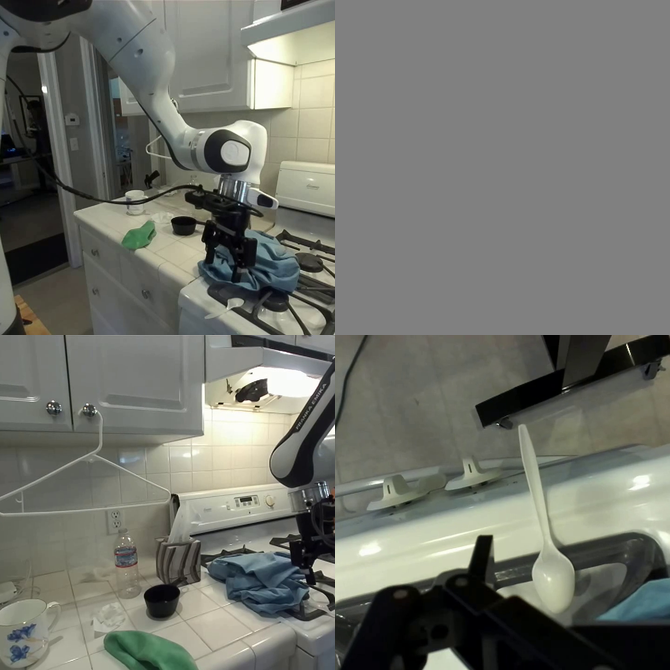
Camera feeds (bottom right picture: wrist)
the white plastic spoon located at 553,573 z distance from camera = 246 mm
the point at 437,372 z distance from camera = 1247 mm
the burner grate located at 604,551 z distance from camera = 245 mm
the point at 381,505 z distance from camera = 317 mm
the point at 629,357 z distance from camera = 1000 mm
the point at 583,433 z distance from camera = 1153 mm
